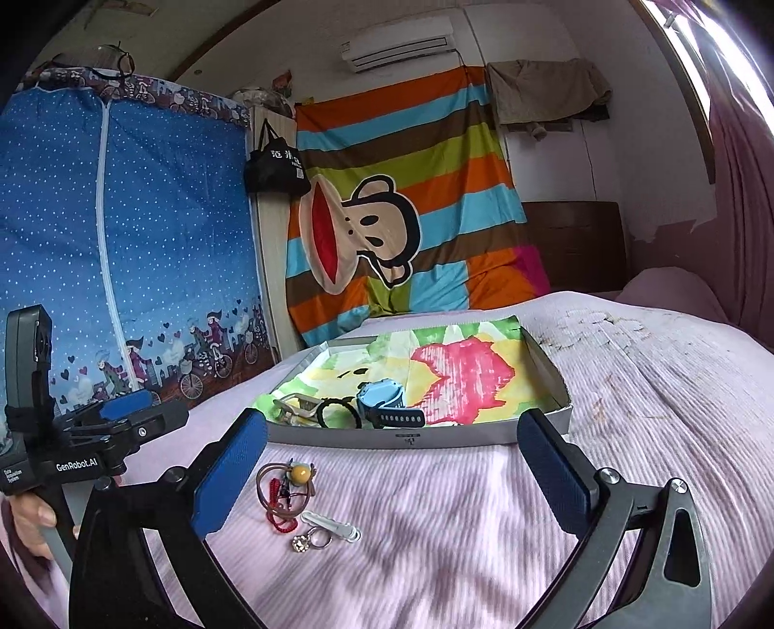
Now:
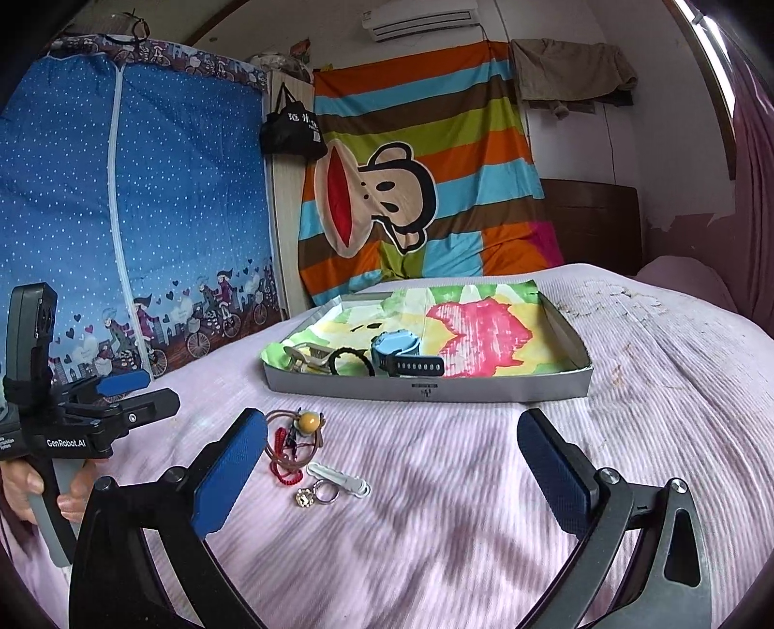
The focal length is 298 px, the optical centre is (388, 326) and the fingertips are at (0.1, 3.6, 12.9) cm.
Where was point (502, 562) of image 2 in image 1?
[483, 598]
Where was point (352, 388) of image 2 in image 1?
[340, 438]
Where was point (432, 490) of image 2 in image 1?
[416, 535]
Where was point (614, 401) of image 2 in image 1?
[594, 437]
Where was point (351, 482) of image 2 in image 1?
[342, 529]
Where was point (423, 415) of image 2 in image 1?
[407, 463]
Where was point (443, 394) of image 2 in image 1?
[426, 441]
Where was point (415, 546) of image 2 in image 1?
[402, 585]
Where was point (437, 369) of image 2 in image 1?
[418, 421]
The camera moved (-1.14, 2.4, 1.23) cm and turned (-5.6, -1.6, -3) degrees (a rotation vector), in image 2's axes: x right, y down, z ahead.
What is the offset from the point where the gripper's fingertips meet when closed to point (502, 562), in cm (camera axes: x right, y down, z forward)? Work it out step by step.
Match in image 1: (483, 598)
Lens distortion: too large to triangulate
Depth by eye ≈ 11.9 cm
Right of the camera ≈ 6.4 cm
Down from the camera ≈ 13.3 cm
Offset = (right, down, depth) − fingertips = (6.4, 13.3, 11.9) − (0.1, 3.6, 12.9) = (6.3, 9.7, -1.0) cm
Between the fingers? no
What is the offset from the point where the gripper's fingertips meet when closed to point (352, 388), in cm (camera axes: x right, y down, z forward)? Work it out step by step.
Match in image 1: (340, 438)
Lens distortion: too large to triangulate
Depth by eye ≈ 28.5 cm
Right of the camera ≈ -3.6 cm
Down from the camera ≈ 6.1 cm
Offset = (right, down, depth) − fingertips = (-3.6, 6.1, 28.5) − (0.1, 3.6, 12.9) = (-3.7, 2.5, 15.6) cm
Between the fingers? no
